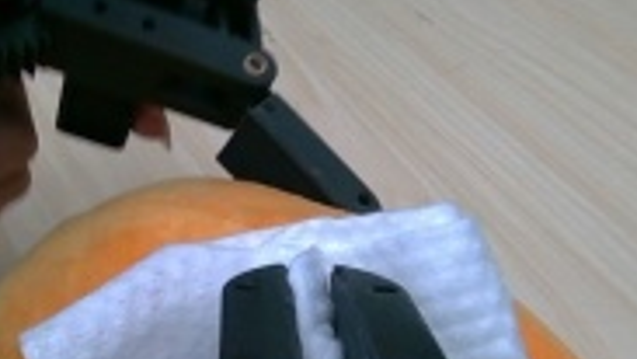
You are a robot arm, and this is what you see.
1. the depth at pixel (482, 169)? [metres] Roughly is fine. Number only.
0.32
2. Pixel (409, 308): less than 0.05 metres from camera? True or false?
False.
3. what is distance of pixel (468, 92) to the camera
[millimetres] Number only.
363
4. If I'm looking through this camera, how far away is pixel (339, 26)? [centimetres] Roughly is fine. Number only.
40
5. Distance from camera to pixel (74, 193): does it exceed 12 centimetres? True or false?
True.
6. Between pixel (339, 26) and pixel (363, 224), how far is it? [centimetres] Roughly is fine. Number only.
28
